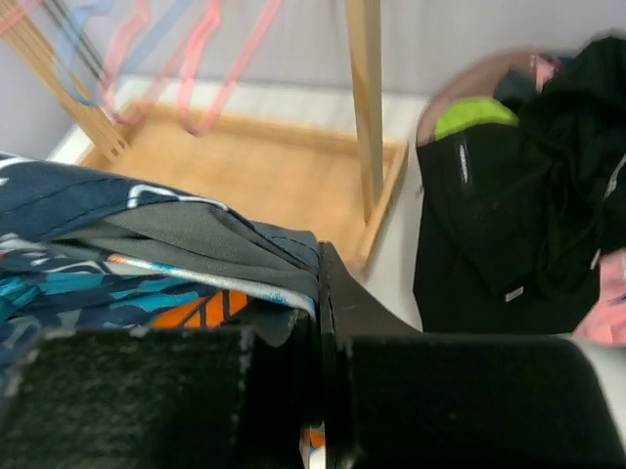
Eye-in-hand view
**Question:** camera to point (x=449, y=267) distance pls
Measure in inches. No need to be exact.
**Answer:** I'd say 17 inches.

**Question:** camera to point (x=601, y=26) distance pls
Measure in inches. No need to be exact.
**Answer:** I'd say 20 inches.

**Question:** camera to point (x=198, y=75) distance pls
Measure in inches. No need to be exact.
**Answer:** I'd say 31 inches.

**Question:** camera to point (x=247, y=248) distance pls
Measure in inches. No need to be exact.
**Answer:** I'd say 4 inches.

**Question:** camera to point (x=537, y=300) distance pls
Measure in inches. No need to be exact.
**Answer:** I'd say 15 inches.

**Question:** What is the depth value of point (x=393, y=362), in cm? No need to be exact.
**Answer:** Looks like 3 centimeters.

